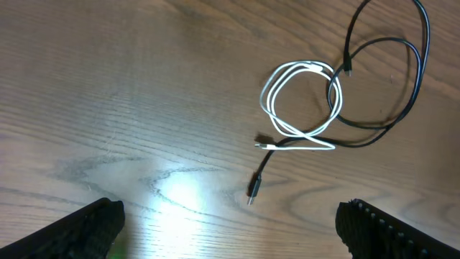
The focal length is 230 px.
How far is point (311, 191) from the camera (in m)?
0.368
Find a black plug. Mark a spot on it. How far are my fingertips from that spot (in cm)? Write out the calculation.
Where the fingertips would meet: at (229, 212), depth ≈ 9.5 cm
Black plug: at (256, 180), depth ≈ 33.8 cm
Ahead = object depth - fingertip depth = 33.8 - 9.5 = 24.3 cm
Right of the fingertips ≈ 3.6 cm
Down from the fingertips ≈ 3.9 cm
Straight-line distance = √(ahead² + right² + down²) = √(24.3² + 3.6² + 3.9²) = 24.9 cm
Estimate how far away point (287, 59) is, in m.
0.305
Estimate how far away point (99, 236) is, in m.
0.084
